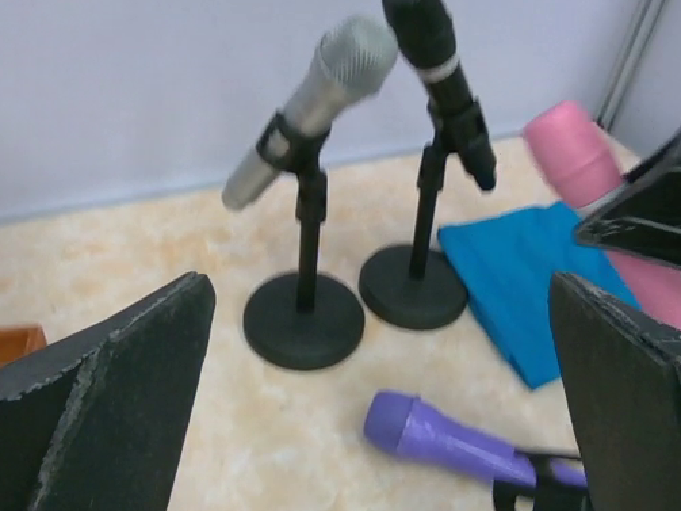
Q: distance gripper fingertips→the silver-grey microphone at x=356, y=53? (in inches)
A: Around 9.2 inches
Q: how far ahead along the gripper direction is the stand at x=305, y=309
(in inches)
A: Around 7.6 inches
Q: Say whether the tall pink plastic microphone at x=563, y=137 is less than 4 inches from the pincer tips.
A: No
